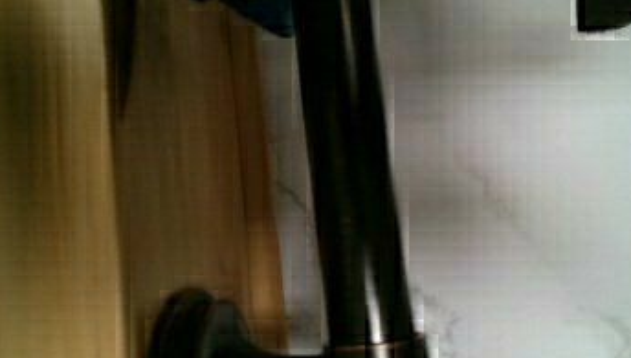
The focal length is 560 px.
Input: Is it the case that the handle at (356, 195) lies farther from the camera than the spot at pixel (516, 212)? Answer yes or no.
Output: no
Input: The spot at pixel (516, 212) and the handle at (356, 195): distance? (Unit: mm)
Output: 103 mm
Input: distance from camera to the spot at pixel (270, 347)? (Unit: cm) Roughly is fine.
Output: 20 cm
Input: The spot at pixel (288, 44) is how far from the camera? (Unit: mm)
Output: 237 mm
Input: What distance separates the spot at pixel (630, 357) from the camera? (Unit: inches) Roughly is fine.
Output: 8 in
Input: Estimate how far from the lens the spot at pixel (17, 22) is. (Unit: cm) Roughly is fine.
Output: 11 cm
